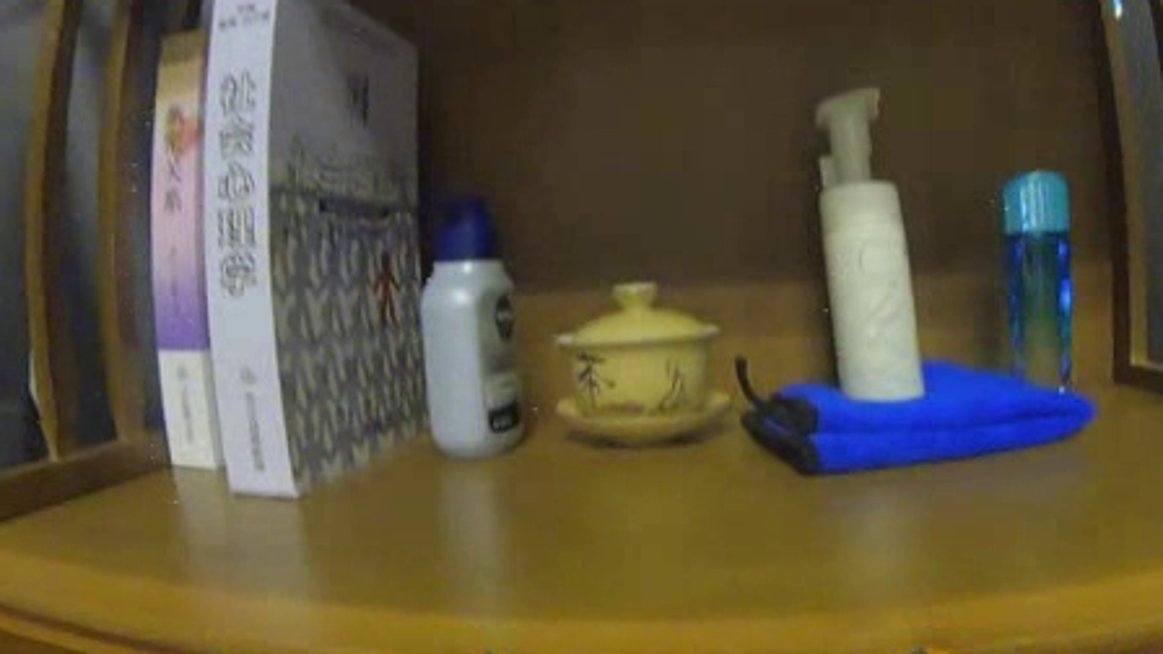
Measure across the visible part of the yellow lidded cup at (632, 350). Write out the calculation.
Physical size ~ 6.7 cm
Endpoints: (562, 350), (707, 350)
Size in pixels = 707 - 562 = 145 px
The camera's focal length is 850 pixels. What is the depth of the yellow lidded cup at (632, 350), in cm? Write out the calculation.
Distance = focal length * physical size / size in pixels = 850 * 6.7 / 145 = 39.3 cm
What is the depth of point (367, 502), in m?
0.30
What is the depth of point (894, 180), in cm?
50.7
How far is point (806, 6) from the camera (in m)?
0.51
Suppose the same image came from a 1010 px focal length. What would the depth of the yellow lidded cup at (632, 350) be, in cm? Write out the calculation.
Distance = focal length * physical size / size in pixels = 1010 * 6.7 / 145 = 46.7 cm
